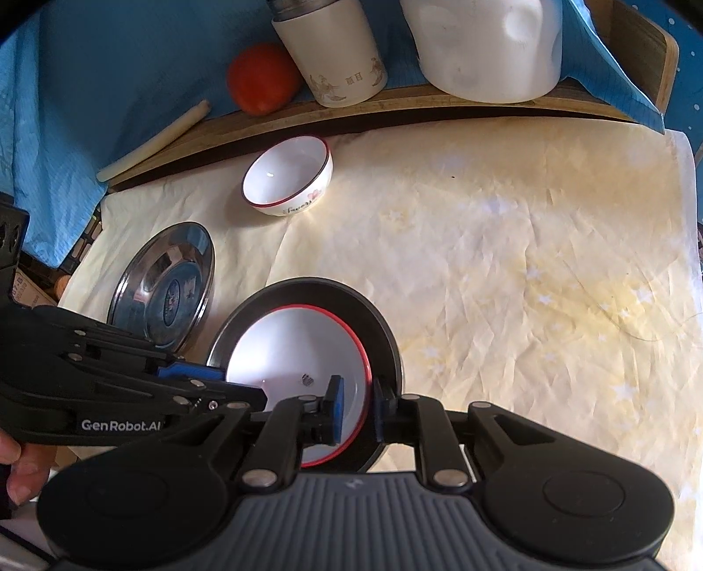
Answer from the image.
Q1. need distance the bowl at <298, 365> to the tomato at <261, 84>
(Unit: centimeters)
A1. Around 23.4 cm.

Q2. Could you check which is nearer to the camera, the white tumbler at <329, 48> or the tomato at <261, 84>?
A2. The white tumbler.

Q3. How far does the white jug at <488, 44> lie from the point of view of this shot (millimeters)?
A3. Around 138 mm.

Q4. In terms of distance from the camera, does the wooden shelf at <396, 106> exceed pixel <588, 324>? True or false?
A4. True.

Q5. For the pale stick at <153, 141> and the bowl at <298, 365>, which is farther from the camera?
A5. The pale stick.

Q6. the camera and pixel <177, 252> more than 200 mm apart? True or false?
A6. True.

